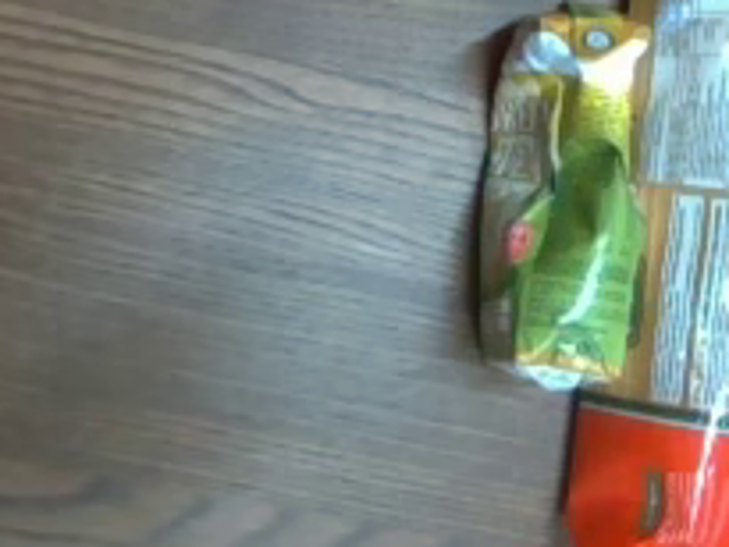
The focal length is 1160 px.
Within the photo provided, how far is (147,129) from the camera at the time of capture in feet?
1.396

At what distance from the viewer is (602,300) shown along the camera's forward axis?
393mm

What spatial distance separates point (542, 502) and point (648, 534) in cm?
4.7

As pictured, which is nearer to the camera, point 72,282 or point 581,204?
point 581,204

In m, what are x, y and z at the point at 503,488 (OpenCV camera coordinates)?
(0.051, 0.080, 0.449)

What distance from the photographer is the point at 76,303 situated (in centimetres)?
42.3

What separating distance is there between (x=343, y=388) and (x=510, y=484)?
0.240 ft

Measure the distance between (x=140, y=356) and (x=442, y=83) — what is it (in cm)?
15.4

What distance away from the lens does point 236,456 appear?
43.3 centimetres

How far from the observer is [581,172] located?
1.298ft

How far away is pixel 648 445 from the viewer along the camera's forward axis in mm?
417

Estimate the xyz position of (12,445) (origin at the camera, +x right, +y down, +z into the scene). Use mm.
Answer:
(-128, 62, 420)

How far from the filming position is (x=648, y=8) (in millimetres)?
430

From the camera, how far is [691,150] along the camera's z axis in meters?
0.419

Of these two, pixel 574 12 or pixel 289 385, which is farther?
pixel 289 385

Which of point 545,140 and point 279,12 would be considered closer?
point 545,140

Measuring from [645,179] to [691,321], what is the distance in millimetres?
53

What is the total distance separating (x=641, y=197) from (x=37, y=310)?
223mm

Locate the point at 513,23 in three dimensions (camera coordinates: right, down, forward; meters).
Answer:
(0.058, -0.098, 0.447)

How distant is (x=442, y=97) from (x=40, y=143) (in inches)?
6.02

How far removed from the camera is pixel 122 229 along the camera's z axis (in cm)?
42.5
